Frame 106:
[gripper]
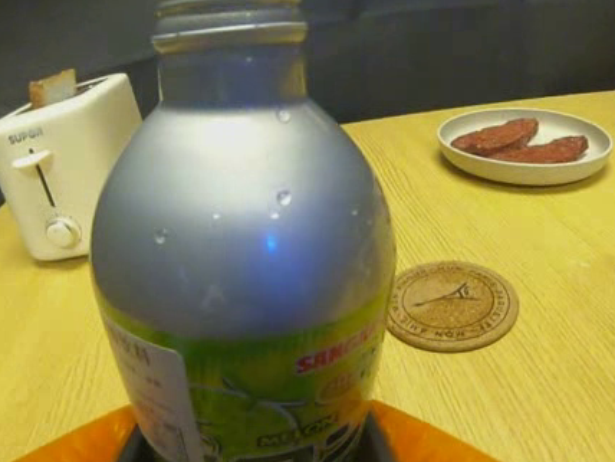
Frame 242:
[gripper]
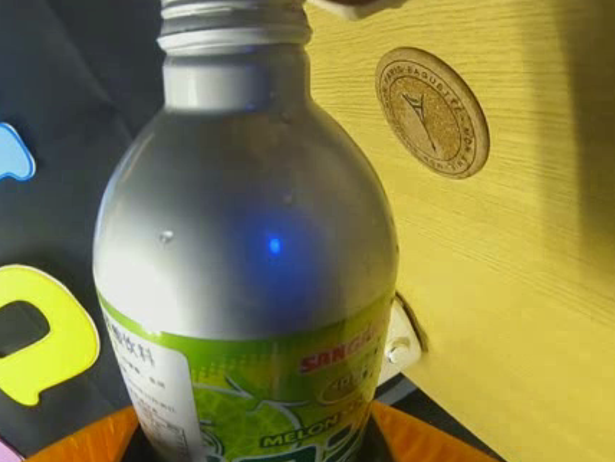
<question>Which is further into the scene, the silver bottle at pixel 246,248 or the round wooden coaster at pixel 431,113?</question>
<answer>The round wooden coaster.</answer>
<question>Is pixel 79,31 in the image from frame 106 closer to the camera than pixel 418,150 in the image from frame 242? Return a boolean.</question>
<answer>False</answer>
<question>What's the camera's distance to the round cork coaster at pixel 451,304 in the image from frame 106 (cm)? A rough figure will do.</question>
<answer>28 cm.</answer>
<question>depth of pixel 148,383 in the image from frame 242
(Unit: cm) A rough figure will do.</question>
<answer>9 cm.</answer>
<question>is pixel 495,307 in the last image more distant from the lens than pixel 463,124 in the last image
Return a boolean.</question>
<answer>True</answer>
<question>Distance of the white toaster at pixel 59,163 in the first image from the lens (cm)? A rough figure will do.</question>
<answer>36 cm.</answer>
